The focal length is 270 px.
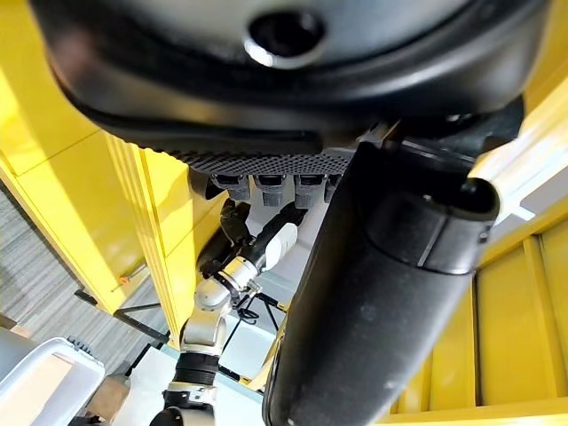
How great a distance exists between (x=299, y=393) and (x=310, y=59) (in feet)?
0.281

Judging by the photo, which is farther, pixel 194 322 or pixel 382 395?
pixel 194 322

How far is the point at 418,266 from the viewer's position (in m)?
0.056

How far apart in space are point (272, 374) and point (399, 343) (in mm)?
53

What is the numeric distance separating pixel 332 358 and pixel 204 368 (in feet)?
1.364

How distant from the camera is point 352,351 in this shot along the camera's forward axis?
0.216 feet

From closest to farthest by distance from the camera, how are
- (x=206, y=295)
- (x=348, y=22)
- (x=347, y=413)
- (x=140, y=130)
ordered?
(x=348, y=22) < (x=140, y=130) < (x=347, y=413) < (x=206, y=295)

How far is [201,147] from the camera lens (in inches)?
2.55

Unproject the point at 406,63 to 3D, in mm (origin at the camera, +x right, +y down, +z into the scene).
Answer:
(17, -25, 42)

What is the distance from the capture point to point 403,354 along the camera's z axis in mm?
64

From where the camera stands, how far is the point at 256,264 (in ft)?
1.493

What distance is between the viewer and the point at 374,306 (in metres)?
0.060

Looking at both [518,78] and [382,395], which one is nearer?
[518,78]

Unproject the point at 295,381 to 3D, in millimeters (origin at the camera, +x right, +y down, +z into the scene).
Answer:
(-1, 46, 81)

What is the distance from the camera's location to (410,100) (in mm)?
47

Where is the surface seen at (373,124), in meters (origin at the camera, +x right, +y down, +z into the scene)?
(0.015, -0.021, 0.055)

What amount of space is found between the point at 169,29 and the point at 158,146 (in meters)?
0.032

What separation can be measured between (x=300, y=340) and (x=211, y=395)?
0.429 metres

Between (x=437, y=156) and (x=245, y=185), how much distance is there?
0.086 m

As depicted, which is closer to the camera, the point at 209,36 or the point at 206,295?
the point at 209,36

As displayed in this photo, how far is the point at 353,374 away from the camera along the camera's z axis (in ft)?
0.228

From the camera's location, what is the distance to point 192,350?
1.356 ft

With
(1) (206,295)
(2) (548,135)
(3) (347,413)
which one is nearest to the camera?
(3) (347,413)
